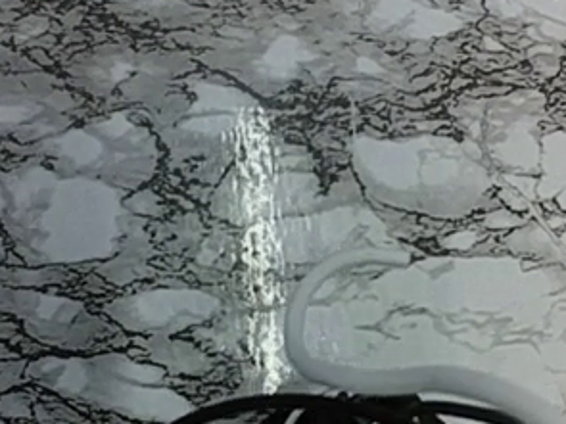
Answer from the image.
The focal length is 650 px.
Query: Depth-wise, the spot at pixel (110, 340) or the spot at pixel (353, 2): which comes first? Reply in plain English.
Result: The spot at pixel (110, 340) is closest.
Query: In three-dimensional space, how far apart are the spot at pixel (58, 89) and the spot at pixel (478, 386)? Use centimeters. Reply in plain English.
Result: Roughly 13.5 centimetres in a straight line.
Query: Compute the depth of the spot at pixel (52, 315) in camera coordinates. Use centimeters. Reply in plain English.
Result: The camera is 14.8 centimetres from the spot at pixel (52, 315).
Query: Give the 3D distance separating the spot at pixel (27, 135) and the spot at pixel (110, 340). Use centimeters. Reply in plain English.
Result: Somewhere around 5.6 centimetres.
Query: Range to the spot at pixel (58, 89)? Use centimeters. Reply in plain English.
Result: It's 16.0 centimetres away.
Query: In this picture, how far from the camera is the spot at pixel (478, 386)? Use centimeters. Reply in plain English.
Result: Around 16.2 centimetres.
